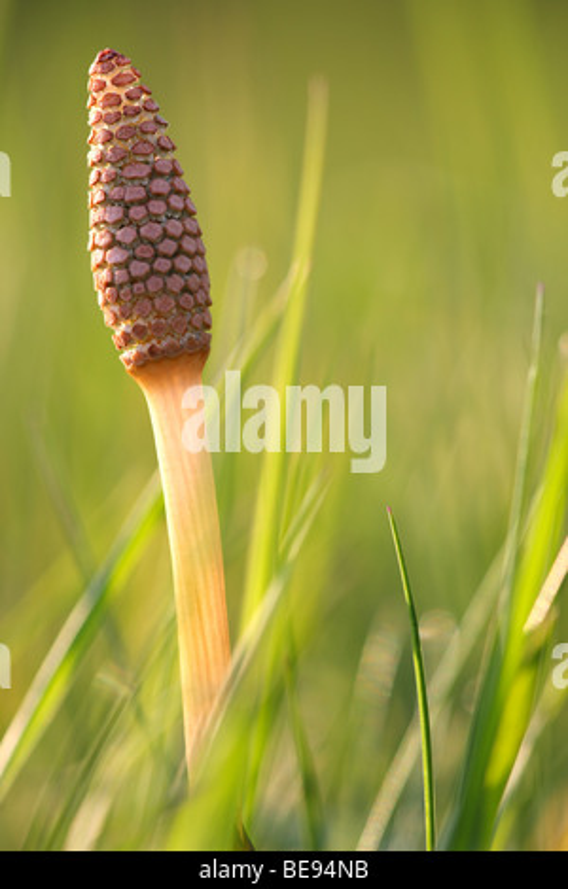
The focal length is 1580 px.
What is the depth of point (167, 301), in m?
0.213
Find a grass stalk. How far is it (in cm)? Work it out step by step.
Location: (421, 689)
Edge pixels: (390, 511), (432, 848)
Apparent size = sqrt((432 - 390)^2 + (848 - 511)^2) = 340 px
True size ≈ 4.5 cm
Depth = focal length * true size / apparent size = 1580 * 4.5 / 340 = 20.9 cm
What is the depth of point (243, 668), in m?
0.201
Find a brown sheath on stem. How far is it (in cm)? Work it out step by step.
Location: (163, 345)
Edge pixels: (112, 50), (192, 759)
Apparent size = sqrt((192 - 112)^2 + (759 - 50)^2) = 713 px
True size ≈ 9.7 cm
Depth = focal length * true size / apparent size = 1580 * 9.7 / 713 = 21.5 cm
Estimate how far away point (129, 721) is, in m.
0.234
